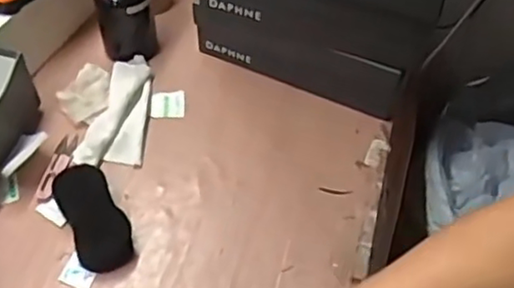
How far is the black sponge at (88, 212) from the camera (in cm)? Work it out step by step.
Opposite edges: (72, 164), (116, 270)
True size ≈ 13.1 cm
Apparent size = √((116 - 72)² + (270 - 164)²) = 115 px
Focal length ≈ 630 px
Distance from the camera = focal length × true size / apparent size = 630 × 13.1 / 115 = 71.8 cm
